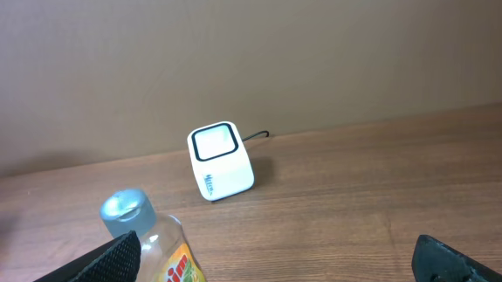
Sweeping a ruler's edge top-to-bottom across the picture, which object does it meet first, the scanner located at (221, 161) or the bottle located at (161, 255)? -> the scanner
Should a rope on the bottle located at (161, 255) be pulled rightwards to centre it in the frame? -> yes
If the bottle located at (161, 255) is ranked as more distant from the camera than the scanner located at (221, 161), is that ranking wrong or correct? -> wrong
